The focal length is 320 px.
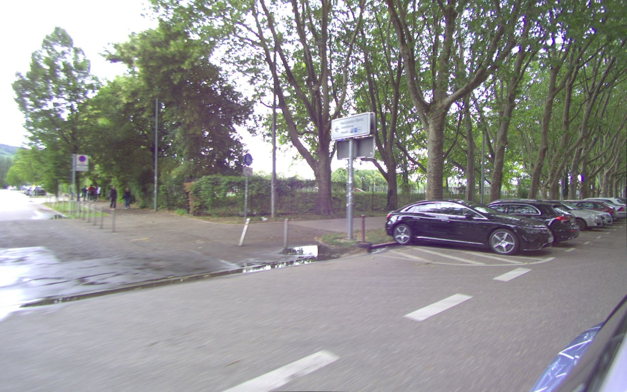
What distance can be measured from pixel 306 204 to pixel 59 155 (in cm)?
1606

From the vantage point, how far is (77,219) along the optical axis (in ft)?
55.2

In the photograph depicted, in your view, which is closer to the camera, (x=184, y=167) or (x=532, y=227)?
(x=532, y=227)

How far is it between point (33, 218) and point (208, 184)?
9204 mm

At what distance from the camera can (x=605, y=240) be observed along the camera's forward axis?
11119 millimetres

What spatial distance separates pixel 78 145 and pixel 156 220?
11039mm

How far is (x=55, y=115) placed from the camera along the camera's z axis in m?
19.5

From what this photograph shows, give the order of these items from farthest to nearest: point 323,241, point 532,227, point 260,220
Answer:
point 260,220
point 323,241
point 532,227

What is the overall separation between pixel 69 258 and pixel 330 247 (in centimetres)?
707

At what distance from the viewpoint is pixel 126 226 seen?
13.8 meters

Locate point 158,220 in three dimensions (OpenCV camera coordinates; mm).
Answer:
(-7331, 1312, 15810)

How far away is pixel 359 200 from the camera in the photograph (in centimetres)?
2739

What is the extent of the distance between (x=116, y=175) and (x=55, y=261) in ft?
82.8

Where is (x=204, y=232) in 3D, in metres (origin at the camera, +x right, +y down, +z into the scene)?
(-4.00, 1.47, 12.40)

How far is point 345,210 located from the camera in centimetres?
2255

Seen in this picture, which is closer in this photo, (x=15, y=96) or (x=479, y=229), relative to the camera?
(x=479, y=229)

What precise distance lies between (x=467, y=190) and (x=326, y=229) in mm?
26858

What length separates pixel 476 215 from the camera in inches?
372

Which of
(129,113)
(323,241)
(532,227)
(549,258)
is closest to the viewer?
(549,258)

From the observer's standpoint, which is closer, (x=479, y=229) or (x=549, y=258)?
(x=549, y=258)

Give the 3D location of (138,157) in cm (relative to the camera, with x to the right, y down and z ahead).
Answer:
(-1484, -291, 2814)

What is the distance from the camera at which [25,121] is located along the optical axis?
69.0ft

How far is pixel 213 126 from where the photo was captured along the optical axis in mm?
21568
